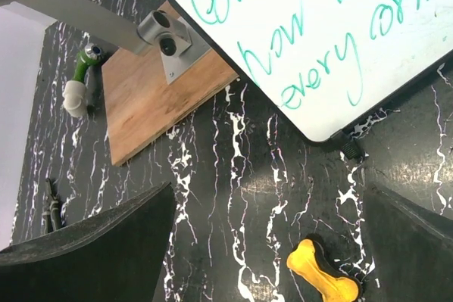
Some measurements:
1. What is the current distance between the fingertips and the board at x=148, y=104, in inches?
17.4 in.
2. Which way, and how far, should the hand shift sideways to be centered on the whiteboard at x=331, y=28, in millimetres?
Right by 60 mm.
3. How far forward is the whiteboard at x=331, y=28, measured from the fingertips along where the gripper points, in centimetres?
17.2 cm.
